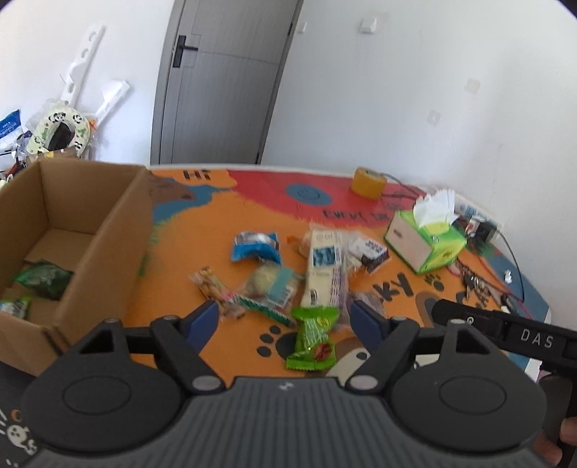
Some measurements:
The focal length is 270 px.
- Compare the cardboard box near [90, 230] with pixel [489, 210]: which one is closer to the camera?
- the cardboard box near [90, 230]
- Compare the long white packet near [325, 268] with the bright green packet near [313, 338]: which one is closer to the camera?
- the bright green packet
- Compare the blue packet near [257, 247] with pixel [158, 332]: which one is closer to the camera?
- pixel [158, 332]
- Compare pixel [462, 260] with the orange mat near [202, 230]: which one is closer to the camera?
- the orange mat near [202, 230]
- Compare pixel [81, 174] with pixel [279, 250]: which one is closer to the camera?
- pixel [81, 174]
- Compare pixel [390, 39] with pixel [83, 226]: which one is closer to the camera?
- pixel [83, 226]
